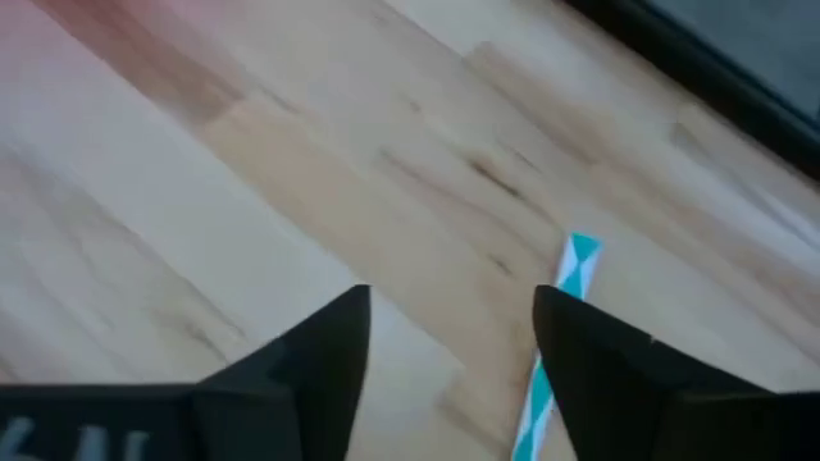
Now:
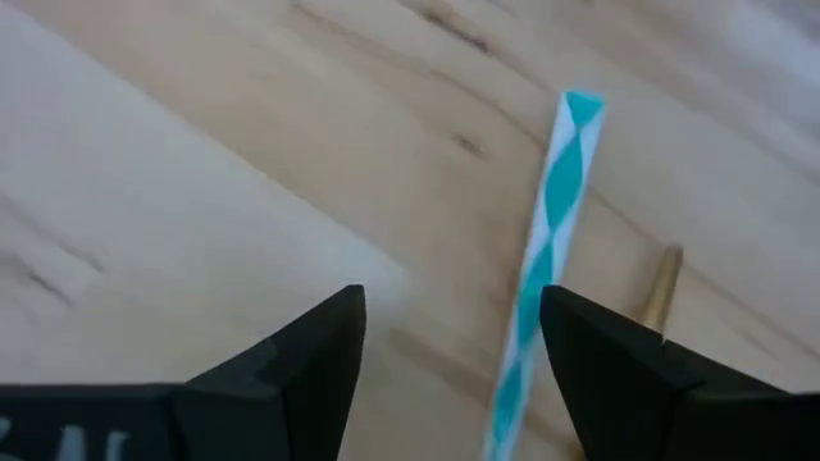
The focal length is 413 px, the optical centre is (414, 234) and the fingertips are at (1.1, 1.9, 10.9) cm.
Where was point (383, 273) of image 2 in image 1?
[436, 356]
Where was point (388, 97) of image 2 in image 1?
[445, 226]
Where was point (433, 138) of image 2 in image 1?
[475, 259]
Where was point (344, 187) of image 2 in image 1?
[411, 290]
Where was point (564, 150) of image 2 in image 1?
[568, 274]
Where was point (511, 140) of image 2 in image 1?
[532, 265]
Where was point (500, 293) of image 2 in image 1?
[518, 379]
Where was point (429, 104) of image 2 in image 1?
[474, 233]
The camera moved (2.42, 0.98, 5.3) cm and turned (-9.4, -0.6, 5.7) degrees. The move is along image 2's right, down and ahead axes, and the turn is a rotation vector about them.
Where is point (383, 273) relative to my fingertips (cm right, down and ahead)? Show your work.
Same point in image 1: (436, 356)
Lens distortion: small
Without the rotation = (436, 356) rotated by (9.4, 0.6, -5.7) degrees = (448, 282)
Parallax in x = 448 - 383 = 65 px
Pixels from centre = 448 - 414 = 34 px
Depth = (focal length * move right - pixels from centre * move ahead) / parallax = (413 * 2.42 - 34 * 5.3) / 65 = (999.46 - 180.2) / 65 = 819.26 / 65 = 12.6 cm
Right of the camera = (x - centre x) * depth / focal length = (383 - 414) * 12.6 / 413 = -0.9 cm
Down from the camera = (y - centre y) * depth / focal length = (273 - 234) * 12.6 / 413 = 1.2 cm
Offset = (right, down, depth) - fingertips = (-0.9, 1.2, 12.6) - (1.1, 1.9, 10.9) = (-2.0, -0.7, 1.7) cm
If I closed now, would that point be between the fingertips? no
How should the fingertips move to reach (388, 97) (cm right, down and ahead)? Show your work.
Same point in image 1: (445, 226)
Lens distortion: small
Without the rotation = (445, 226) rotated by (9.4, 0.6, -5.7) degrees = (446, 154)
Parallax in x = 446 - 388 = 58 px
Pixels from centre = 446 - 414 = 32 px
Depth = (focal length * move right - pixels from centre * move ahead) / parallax = (413 * 2.42 - 32 * 5.3) / 58 = (999.46 - 169.6) / 58 = 829.86 / 58 = 14.3 cm
Right of the camera = (x - centre x) * depth / focal length = (388 - 414) * 14.3 / 413 = -0.9 cm
Down from the camera = (y - centre y) * depth / focal length = (97 - 234) * 14.3 / 413 = -4.7 cm
Offset = (right, down, depth) - fingertips = (-0.9, -4.7, 14.3) - (1.1, 1.9, 10.9) = (-2.0, -6.6, 3.4) cm
If I closed now, would that point be between the fingertips? no
